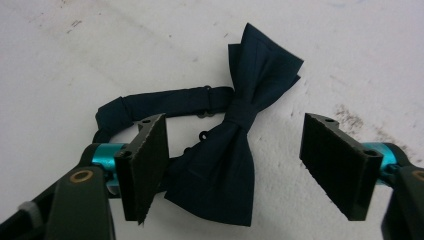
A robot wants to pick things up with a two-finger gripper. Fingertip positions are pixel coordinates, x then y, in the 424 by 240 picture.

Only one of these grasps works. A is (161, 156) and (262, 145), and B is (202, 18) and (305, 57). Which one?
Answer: A

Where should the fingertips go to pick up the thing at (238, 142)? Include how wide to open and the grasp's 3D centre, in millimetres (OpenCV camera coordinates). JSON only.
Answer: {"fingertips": [[167, 76], [270, 138]], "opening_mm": 83, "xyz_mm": [2, -10, 145]}

